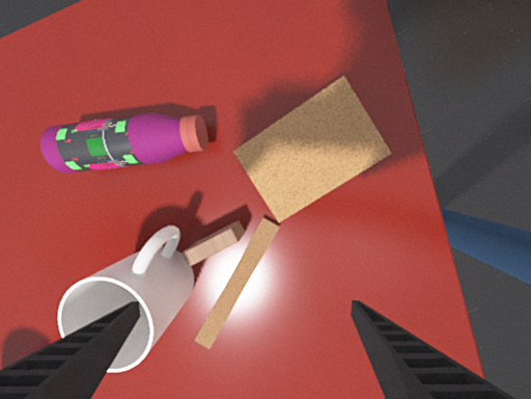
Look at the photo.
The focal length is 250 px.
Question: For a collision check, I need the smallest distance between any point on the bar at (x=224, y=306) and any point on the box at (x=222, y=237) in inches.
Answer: 0.3

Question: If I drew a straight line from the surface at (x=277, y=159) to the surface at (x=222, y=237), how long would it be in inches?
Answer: 3.2

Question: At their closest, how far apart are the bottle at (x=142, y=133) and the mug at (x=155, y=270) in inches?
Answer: 2.2

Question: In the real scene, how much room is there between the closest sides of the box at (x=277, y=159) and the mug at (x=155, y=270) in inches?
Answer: 3.0

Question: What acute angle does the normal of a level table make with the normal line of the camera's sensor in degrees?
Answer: 9

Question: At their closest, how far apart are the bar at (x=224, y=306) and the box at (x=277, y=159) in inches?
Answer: 0.3

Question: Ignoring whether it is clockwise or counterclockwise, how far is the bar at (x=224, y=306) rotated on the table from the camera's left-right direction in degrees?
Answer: 61

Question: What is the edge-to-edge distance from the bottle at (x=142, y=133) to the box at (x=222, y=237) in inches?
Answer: 2.8

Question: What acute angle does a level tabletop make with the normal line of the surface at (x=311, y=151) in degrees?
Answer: 90

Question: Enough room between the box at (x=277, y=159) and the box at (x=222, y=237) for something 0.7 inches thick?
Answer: Yep

